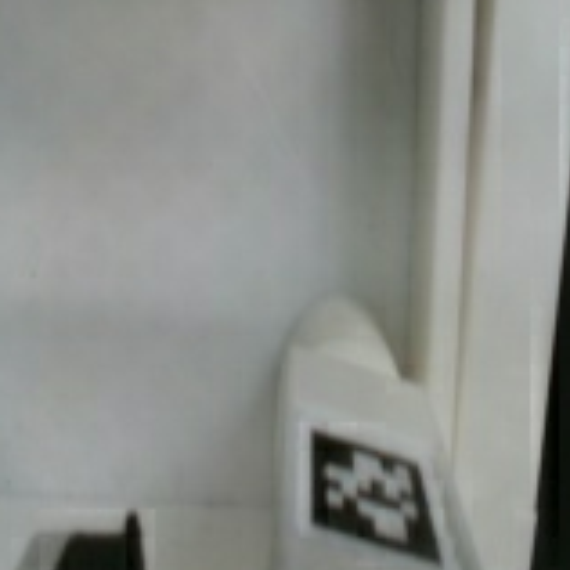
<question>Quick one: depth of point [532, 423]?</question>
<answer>Depth: 5.1 in.</answer>
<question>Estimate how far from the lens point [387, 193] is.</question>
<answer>I'd estimate 6.0 in.</answer>
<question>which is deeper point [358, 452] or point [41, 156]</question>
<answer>Point [41, 156], I'd say.</answer>
